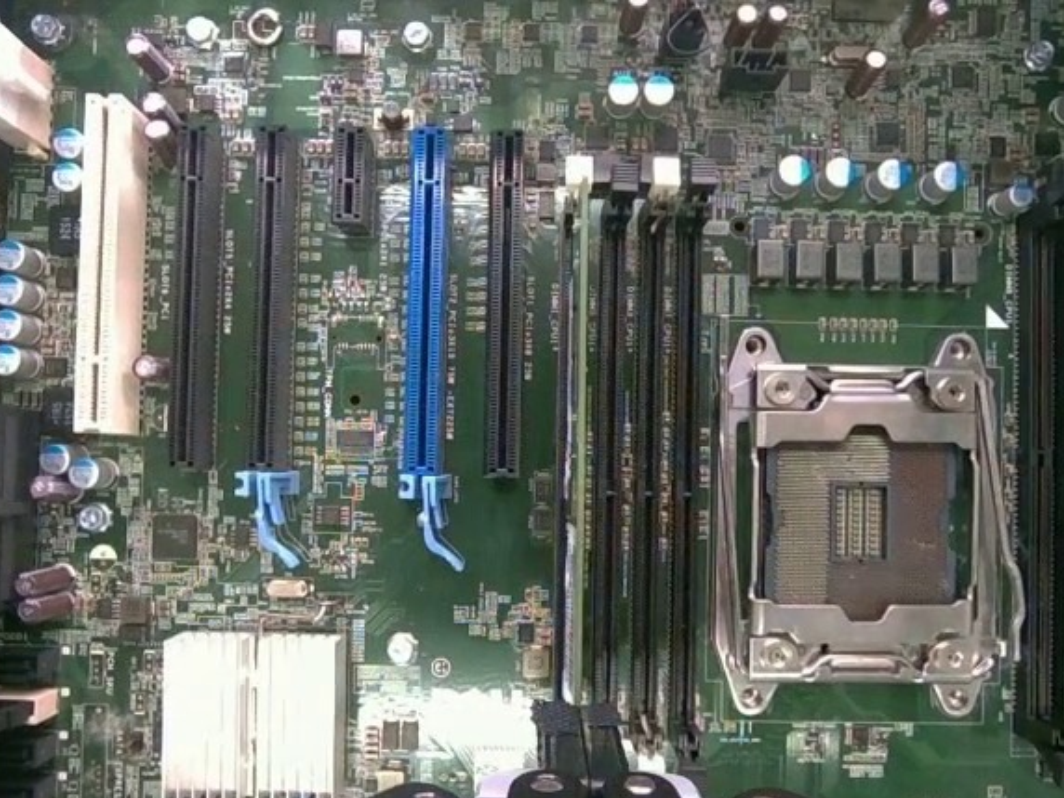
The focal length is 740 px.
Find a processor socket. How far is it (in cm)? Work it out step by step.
Location: (860, 512)
Edges: (868, 367), (868, 681)
Apparent size = 681 − 367 = 314 px
True size ≈ 8.3 cm
Depth = focal length × true size ÷ apparent size = 740 × 8.3 ÷ 314 = 19.6 cm
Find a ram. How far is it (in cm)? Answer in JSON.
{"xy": [581, 428], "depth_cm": 19.4}
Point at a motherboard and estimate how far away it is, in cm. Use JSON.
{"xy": [378, 616], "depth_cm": 19.5}
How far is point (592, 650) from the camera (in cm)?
19.4
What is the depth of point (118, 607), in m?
0.194
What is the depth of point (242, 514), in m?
0.196
